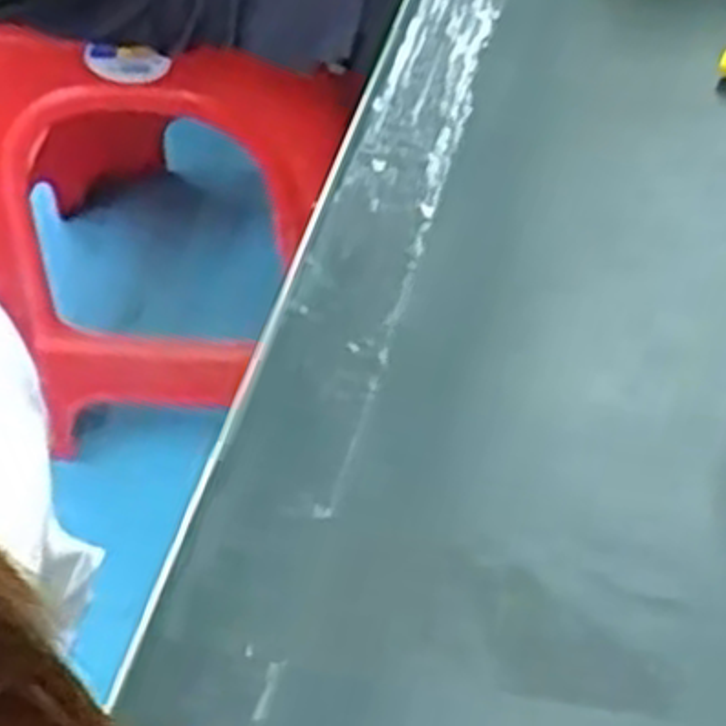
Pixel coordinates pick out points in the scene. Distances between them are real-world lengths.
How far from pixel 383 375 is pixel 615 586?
0.079 m

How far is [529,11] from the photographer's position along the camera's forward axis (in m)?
0.422

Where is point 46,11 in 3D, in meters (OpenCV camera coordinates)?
(-0.203, -0.226, 0.865)

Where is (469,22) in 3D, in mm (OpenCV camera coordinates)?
(34, -109, 418)

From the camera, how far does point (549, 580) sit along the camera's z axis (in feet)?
0.933

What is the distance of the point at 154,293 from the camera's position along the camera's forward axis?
1462mm

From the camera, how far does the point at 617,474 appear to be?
30.1 cm

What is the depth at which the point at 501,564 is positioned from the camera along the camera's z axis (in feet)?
0.939

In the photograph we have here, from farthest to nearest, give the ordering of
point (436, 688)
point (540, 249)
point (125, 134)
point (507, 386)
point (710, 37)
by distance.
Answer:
point (125, 134), point (710, 37), point (540, 249), point (507, 386), point (436, 688)

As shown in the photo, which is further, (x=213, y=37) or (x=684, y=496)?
(x=213, y=37)

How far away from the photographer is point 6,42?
97.4 cm

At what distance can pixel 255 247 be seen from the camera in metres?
1.501

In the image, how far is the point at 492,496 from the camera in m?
0.296

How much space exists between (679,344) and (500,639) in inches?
3.77

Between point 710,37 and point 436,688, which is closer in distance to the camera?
point 436,688

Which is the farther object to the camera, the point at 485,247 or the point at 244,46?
the point at 244,46

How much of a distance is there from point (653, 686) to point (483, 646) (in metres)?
0.036

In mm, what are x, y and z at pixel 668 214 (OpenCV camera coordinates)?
(85, -41, 358)

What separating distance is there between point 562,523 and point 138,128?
1.213 m

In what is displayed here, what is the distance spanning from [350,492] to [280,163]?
734mm

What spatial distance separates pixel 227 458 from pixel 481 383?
0.063 metres

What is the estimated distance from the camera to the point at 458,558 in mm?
286

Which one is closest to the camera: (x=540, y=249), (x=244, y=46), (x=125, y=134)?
(x=540, y=249)
